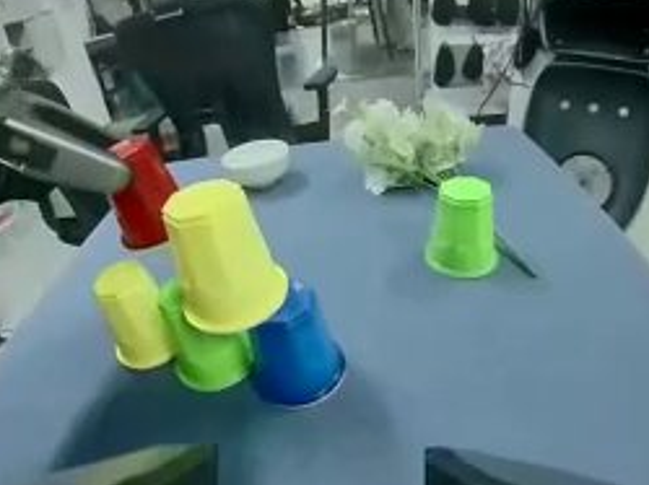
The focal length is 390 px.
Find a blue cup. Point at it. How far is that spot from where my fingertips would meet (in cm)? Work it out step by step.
Where the fingertips would meet: at (298, 446), depth ≈ 10.7 cm
Blue cup: at (294, 348), depth ≈ 26.3 cm
Forward = object depth - fingertip depth = 26.3 - 10.7 = 15.6 cm
Right of the fingertips ≈ -1.2 cm
Down from the fingertips ≈ 0.6 cm
Total distance = √(forward² + right² + down²) = √(15.6² + (-1.2)² + 0.6²) = 15.7 cm
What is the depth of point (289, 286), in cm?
26.9
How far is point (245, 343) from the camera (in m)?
0.309
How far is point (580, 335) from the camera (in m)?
0.292
